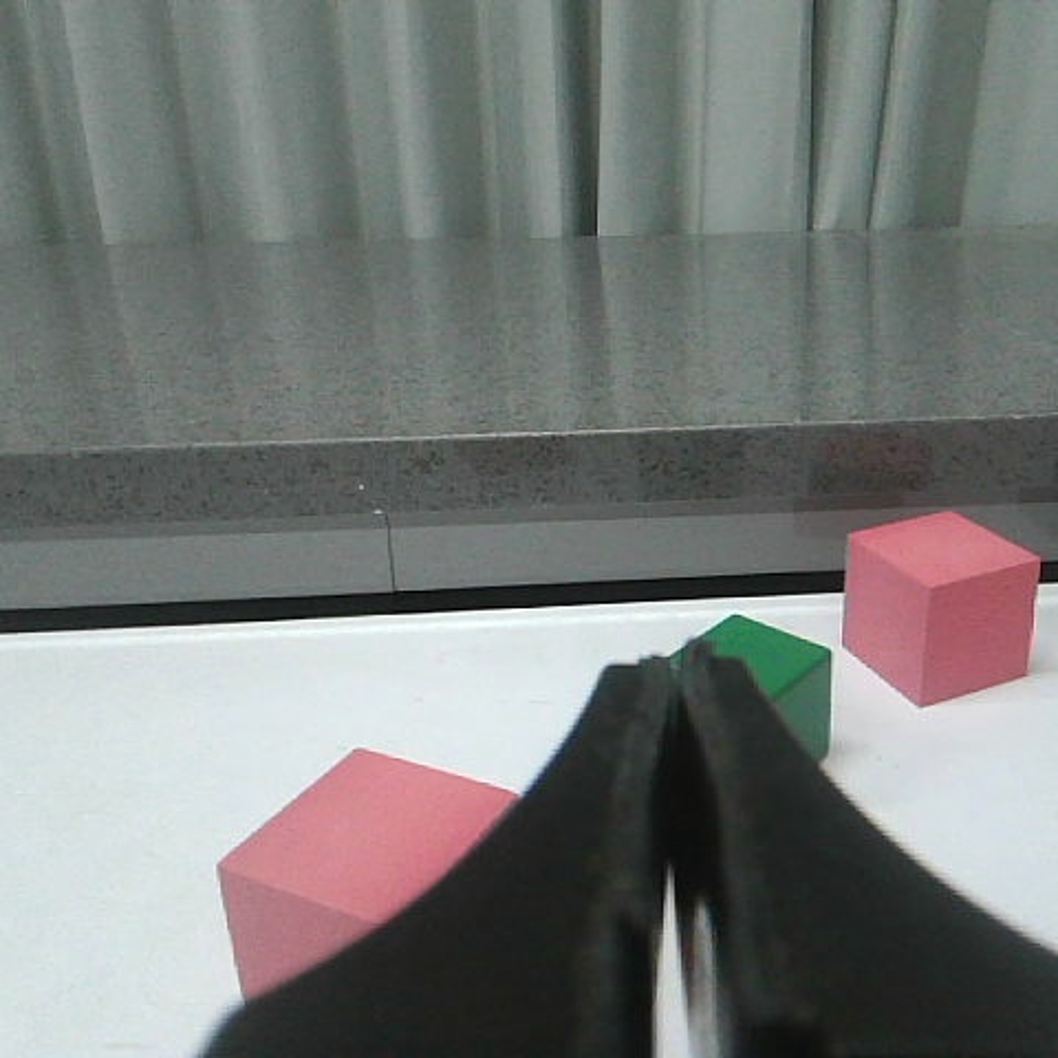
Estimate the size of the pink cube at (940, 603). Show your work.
Actual span: about 9.1 cm
Edge pixels: (933, 702), (947, 511)
Span in the image = sqrt((947 - 933)^2 + (702 - 511)^2) = 192 px
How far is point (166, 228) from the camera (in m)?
1.122
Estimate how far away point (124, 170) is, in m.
1.086
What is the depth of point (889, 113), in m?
1.111
